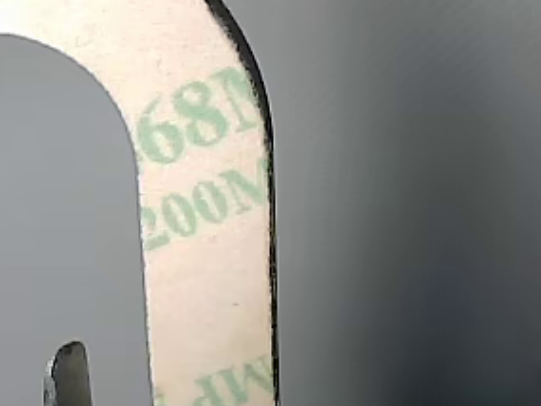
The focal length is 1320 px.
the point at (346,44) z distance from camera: 15.0 centimetres
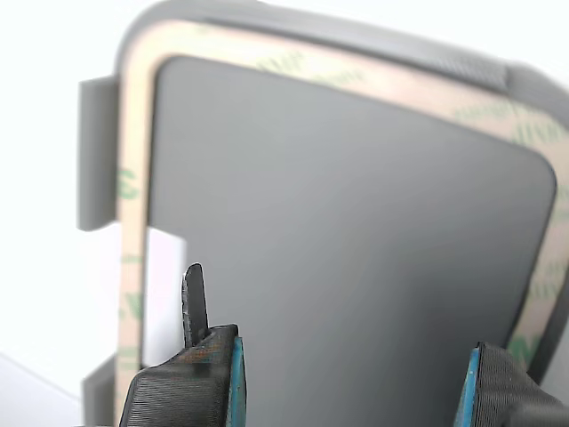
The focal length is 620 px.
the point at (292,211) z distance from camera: 20.3 centimetres
